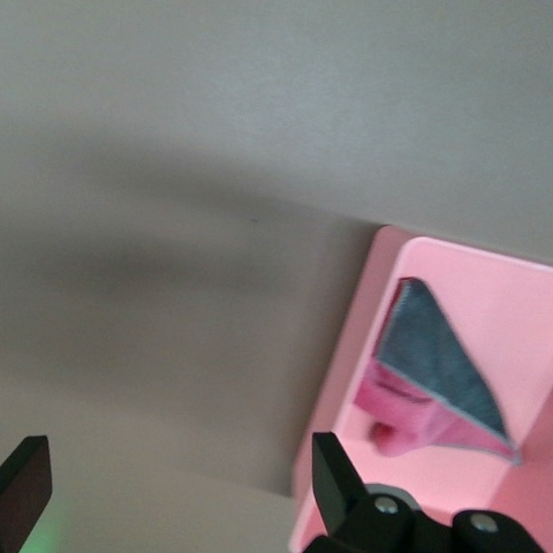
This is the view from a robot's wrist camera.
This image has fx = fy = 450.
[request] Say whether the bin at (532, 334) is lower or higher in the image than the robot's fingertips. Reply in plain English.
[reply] The bin at (532, 334) is higher in the image.
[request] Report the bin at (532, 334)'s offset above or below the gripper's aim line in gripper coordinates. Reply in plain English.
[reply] Move the gripper 3.0 cm down.
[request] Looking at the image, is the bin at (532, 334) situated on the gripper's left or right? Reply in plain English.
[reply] Easy: right.
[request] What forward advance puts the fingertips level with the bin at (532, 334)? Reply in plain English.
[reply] 27.7 cm from the fingertips.
